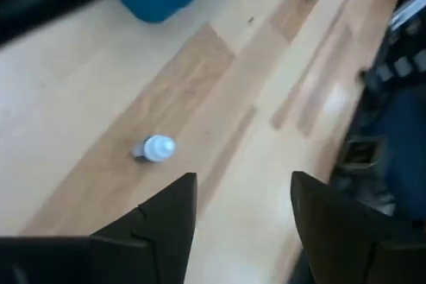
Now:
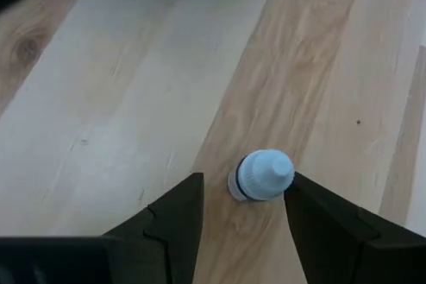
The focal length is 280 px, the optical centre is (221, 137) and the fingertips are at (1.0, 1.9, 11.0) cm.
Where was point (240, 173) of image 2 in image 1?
[146, 144]
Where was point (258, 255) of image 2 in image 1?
[132, 187]
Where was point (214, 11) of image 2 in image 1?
[152, 40]
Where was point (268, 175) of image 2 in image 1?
[162, 148]
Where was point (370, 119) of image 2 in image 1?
[214, 133]
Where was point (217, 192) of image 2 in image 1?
[120, 146]
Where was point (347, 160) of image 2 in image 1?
[195, 151]
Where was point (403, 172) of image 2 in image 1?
[221, 167]
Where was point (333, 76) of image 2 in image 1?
[203, 104]
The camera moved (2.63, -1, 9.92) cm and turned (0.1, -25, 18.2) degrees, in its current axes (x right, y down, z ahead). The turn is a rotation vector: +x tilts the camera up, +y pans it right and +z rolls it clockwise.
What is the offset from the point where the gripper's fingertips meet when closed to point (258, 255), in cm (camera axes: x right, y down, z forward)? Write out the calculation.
Same point in image 1: (132, 187)
Lens distortion: small
With the camera's turn undone = (132, 187) rotated by (-0.1, 25, -18.2) degrees = (275, 192)
Shift in y = 192 − 255 = -63 px
Pixels from centre = 192 − 137 = 55 px
Depth = (focal length × move down − pixels from centre × move ahead) ÷ shift = (280 × (-1) − 55 × 9.92) ÷ (-63) = (-280 − 545.6) ÷ (-63) = -825.6 ÷ (-63) = 13.1 cm
Right of the camera = (x − centre x) × depth ÷ focal length = (258 − 221) × 13.1 ÷ 280 = 1.7 cm
Down from the camera = (y − centre y) × depth ÷ focal length = (255 − 137) × 13.1 ÷ 280 = 5.5 cm
From the fingertips = (right, down, depth) − fingertips = (1.7, 5.5, 13.1) − (1.0, 1.9, 11.0) = (0.7, 3.6, 2.1) cm
Between the fingers? no
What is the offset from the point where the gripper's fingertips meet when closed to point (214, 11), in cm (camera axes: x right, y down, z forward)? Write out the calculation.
Same point in image 1: (152, 40)
Lens distortion: small
With the camera's turn undone = (152, 40) rotated by (-0.1, 25, -18.2) degrees = (248, 50)
Shift in y = 50 − 11 = 39 px
Pixels from centre = 50 − 137 = -87 px
Depth = (focal length × move down − pixels from centre × move ahead) ÷ shift = (280 × (-1) − (-87) × 9.92) ÷ 39 = (-280 − (-863.04)) ÷ 39 = 583.04 ÷ 39 = 14.9 cm
Right of the camera = (x − centre x) × depth ÷ focal length = (214 − 221) × 14.9 ÷ 280 = -0.4 cm
Down from the camera = (y − centre y) × depth ÷ focal length = (11 − 137) × 14.9 ÷ 280 = -6.7 cm
From the fingertips = (right, down, depth) − fingertips = (-0.4, -6.7, 14.9) − (1.0, 1.9, 11.0) = (-1.4, -8.6, 3.9) cm
Between the fingers? no
